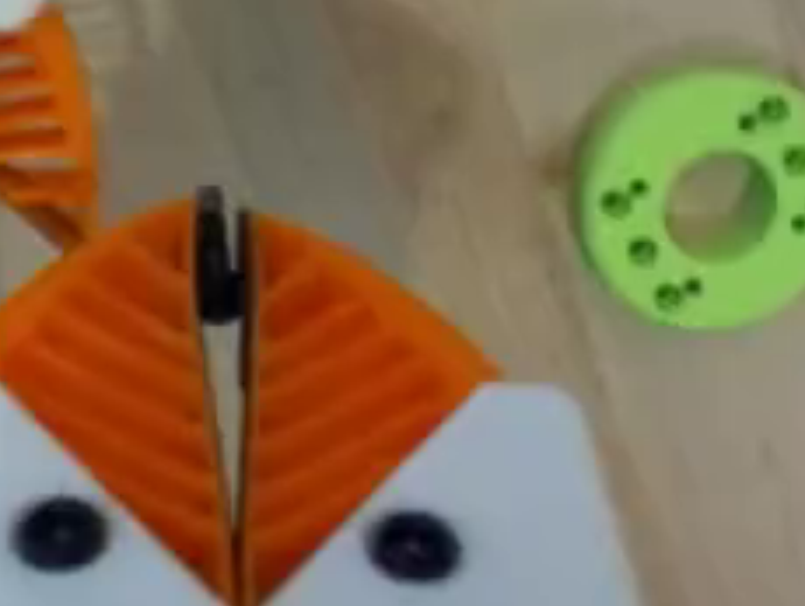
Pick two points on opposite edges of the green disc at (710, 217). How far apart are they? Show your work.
Actual size: about 8.7 cm
Edges: (710, 68), (710, 327)
Apparent size = 327 - 68 = 259 px
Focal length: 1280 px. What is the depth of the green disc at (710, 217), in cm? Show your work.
Depth = focal length * actual size / apparent size = 1280 * 8.7 / 259 = 43.0 cm
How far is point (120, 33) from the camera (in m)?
0.416
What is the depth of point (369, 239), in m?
0.439
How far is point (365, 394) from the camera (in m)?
0.164
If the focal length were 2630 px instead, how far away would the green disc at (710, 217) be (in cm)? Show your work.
Depth = focal length * actual size / apparent size = 2630 * 8.7 / 259 = 88.3 cm
